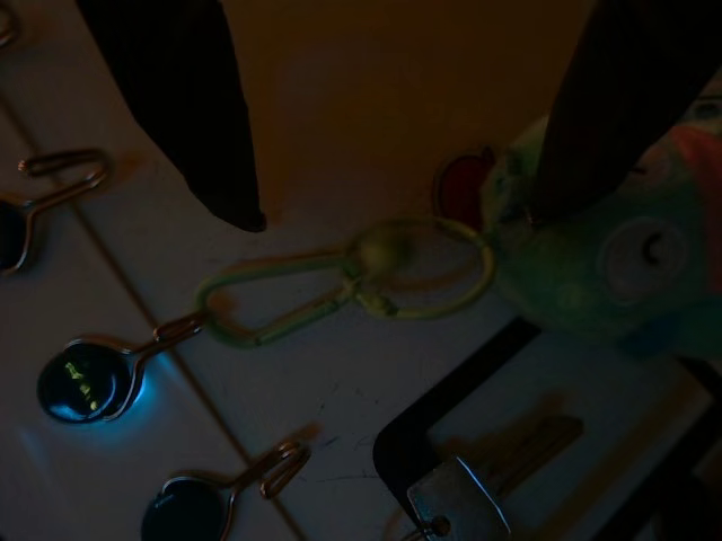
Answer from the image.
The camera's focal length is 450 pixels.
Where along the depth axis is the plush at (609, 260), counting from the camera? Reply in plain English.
Close to 9.4 cm.

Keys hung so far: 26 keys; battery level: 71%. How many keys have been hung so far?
So far, 26 keys have been hung.

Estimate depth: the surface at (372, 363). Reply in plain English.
Roughly 12.1 cm from the viewpoint.

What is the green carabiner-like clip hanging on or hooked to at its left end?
The green clip is next to a metal hook with a round dark base, with its left end at the hook.

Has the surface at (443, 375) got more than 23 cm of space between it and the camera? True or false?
false

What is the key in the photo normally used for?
Opening a lock.

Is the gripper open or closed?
It is open.

